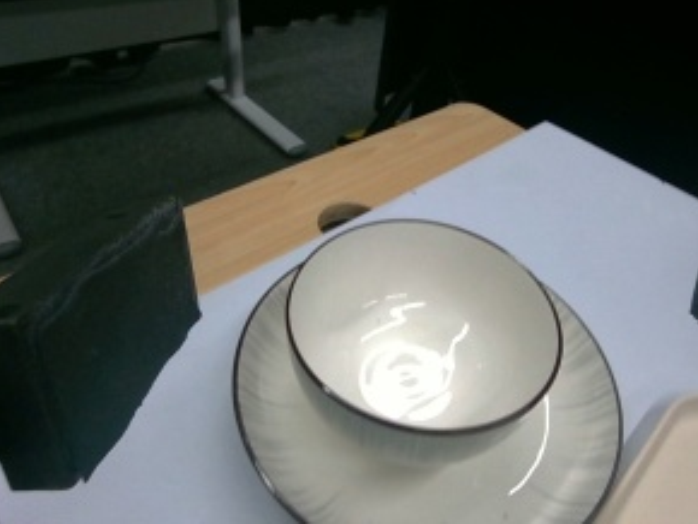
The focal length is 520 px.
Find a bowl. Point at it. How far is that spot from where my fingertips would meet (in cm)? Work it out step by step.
Where the fingertips would meet: pixel (456, 265), depth: about 11.2 cm
Bowl: pixel (422, 318), depth: about 27.3 cm
Forward = object depth - fingertip depth = 27.3 - 11.2 = 16.1 cm
Right of the fingertips: about -0.3 cm
Down from the fingertips: about 3.7 cm
Distance = sqrt(forward^2 + right^2 + down^2) = sqrt(16.1^2 + (-0.3)^2 + 3.7^2) = 16.5 cm
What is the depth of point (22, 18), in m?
1.243
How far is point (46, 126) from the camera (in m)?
1.529
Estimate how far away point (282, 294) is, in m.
0.270
